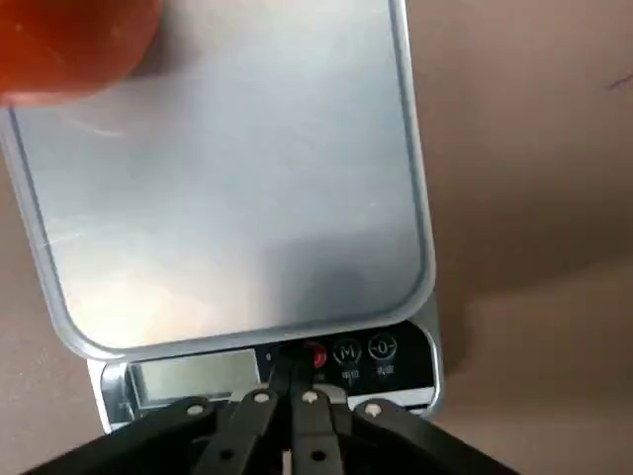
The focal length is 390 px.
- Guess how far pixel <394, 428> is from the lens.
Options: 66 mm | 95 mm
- 95 mm
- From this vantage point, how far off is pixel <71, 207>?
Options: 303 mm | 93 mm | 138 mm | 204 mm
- 138 mm
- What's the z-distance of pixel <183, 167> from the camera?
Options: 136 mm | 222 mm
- 136 mm
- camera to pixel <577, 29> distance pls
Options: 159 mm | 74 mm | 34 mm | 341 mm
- 159 mm
